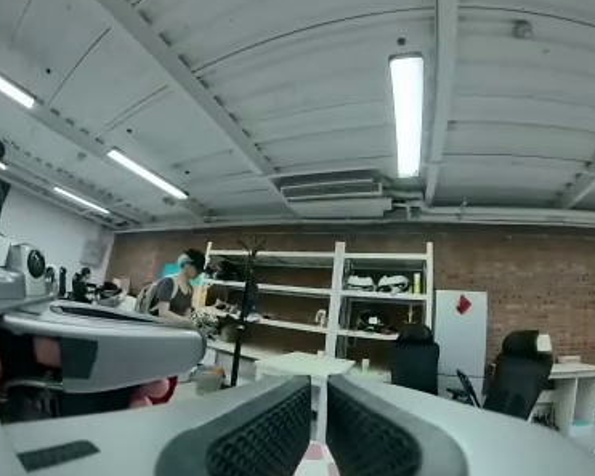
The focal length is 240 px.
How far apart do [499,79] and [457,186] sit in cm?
161.9

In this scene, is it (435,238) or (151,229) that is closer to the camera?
(435,238)

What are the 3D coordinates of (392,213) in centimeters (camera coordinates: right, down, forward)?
(128.5, -34.2, 316.0)

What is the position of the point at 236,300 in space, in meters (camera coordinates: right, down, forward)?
(-0.967, 0.971, 3.697)

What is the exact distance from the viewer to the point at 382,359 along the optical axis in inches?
103.12

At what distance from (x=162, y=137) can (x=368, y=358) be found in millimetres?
3692

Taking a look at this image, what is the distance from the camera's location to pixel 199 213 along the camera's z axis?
456.8 cm

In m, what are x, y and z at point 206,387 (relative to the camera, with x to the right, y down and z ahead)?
(-1.142, 1.779, 2.564)

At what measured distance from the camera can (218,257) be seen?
12.032 ft

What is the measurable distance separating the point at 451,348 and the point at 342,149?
2.354 meters

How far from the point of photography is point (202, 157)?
304.9 cm

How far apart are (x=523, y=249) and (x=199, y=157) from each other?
4.395 meters

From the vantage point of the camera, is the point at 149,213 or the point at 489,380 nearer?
the point at 489,380

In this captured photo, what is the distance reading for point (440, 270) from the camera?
276.9 centimetres

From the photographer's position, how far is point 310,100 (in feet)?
6.564

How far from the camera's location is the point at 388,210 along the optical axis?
3172 millimetres

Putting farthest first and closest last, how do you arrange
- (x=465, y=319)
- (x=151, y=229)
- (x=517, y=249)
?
(x=151, y=229) → (x=517, y=249) → (x=465, y=319)

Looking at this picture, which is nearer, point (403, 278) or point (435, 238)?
point (403, 278)

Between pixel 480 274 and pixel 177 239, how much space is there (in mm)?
5441

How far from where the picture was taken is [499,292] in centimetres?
236.2

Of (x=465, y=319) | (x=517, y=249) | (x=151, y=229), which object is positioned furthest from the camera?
(x=151, y=229)

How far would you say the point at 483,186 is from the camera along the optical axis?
8.398 feet

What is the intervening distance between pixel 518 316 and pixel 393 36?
126.20 inches
